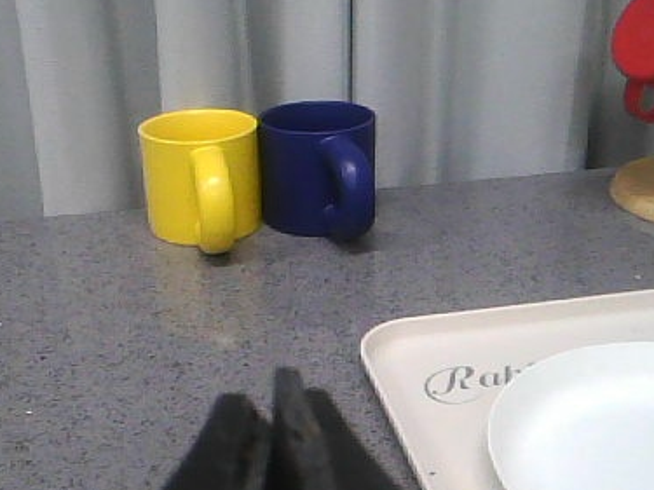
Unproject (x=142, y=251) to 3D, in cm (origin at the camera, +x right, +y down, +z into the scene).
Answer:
(-13.5, 0.5, 61.8)

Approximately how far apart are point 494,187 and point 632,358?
0.296 m

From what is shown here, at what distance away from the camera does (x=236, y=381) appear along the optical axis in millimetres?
460

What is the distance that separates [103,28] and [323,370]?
0.338m

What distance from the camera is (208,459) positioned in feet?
0.319

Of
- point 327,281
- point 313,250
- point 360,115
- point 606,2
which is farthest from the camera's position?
point 606,2

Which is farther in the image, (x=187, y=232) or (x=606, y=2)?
(x=606, y=2)

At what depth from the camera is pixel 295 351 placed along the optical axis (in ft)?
1.600

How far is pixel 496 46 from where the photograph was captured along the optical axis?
69.9 centimetres

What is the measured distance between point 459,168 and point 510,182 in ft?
0.143

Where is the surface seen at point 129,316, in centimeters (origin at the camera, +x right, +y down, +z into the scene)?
(-12.3, 4.5, 52.8)

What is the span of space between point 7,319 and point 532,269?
0.343m

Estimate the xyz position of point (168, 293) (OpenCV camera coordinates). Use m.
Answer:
(-0.104, 0.032, 0.555)

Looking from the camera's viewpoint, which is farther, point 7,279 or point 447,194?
point 447,194

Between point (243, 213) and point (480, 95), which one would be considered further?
point (480, 95)

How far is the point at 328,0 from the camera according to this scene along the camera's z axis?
2.148 feet

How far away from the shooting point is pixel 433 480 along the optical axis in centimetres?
38.5

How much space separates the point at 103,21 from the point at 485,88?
31.0cm

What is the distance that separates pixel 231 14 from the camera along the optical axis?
664 millimetres

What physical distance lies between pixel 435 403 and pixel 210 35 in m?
0.355

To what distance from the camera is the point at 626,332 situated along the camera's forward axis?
0.501 meters

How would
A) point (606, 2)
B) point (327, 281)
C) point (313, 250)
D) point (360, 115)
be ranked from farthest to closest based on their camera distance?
point (606, 2), point (360, 115), point (313, 250), point (327, 281)

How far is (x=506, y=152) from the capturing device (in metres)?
0.738
